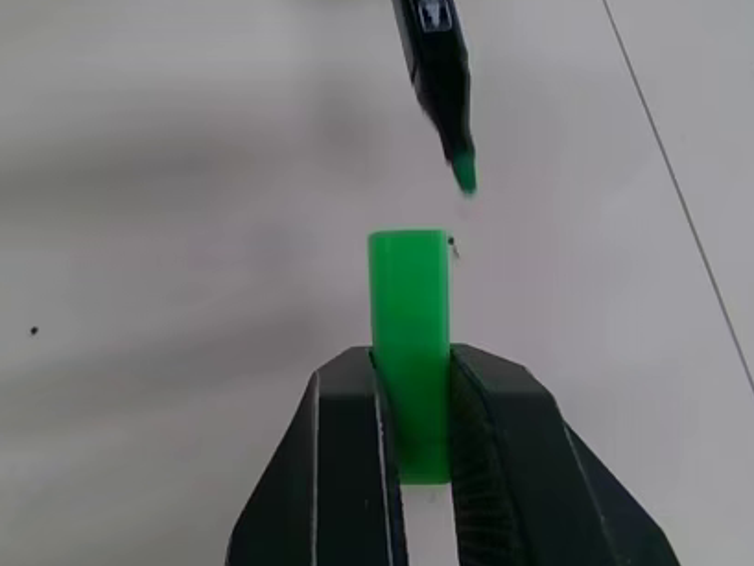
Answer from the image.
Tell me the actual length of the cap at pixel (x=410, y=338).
Roughly 33 mm
